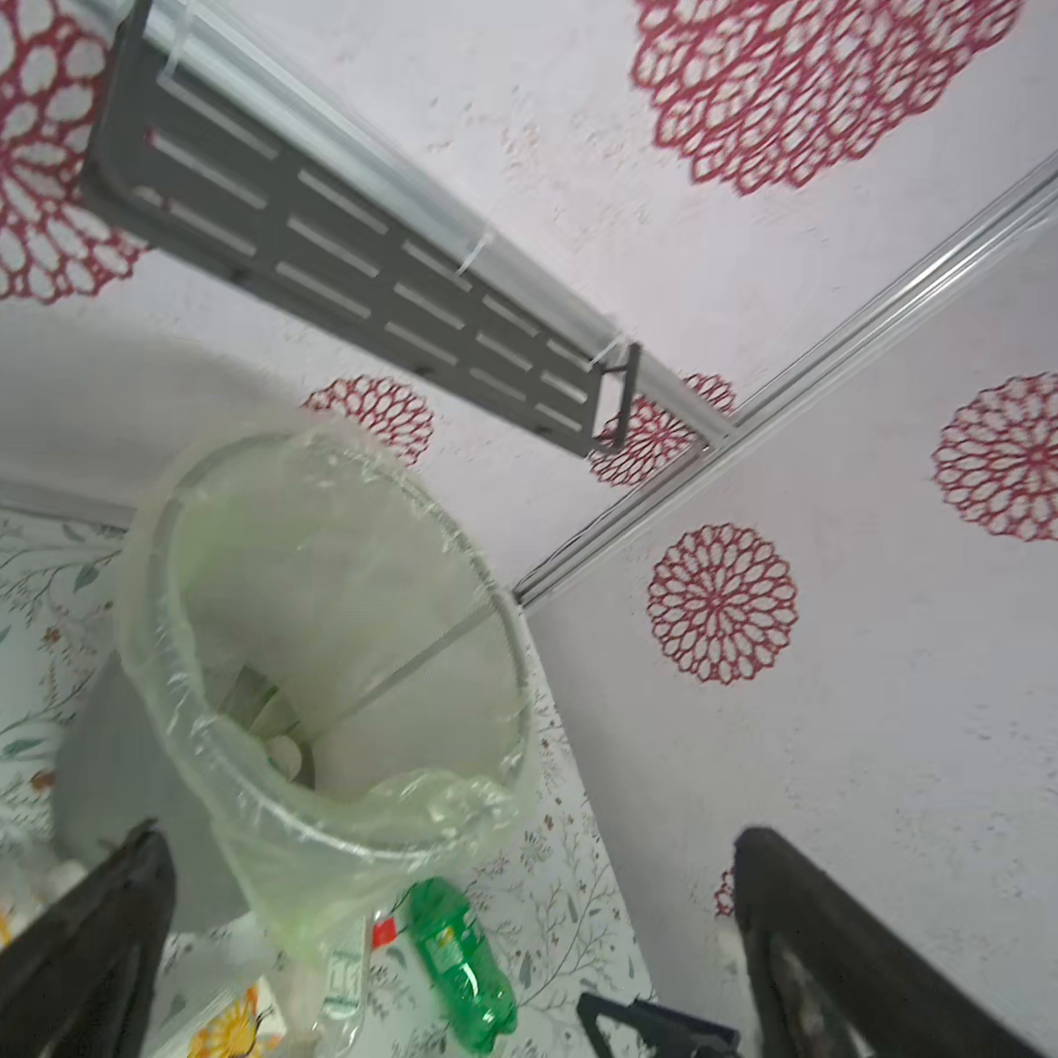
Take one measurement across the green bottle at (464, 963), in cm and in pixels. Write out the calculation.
Physical size ≈ 5.7 cm
Edges: (431, 978), (491, 951)
Size in pixels = √((491 - 431)² + (978 - 951)²) = 66 px
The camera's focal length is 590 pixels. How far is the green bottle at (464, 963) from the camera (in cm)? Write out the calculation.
Depth = focal length · physical size / size in pixels = 590 · 5.7 / 66 = 51.0 cm
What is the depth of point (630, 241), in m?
0.552
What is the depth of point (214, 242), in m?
0.363
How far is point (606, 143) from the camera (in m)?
0.475
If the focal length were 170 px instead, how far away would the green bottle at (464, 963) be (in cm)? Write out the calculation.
Depth = focal length · physical size / size in pixels = 170 · 5.7 / 66 = 14.7 cm
